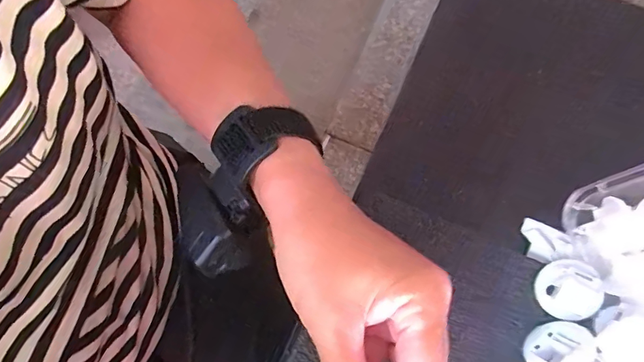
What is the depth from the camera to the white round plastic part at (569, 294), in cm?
24.6
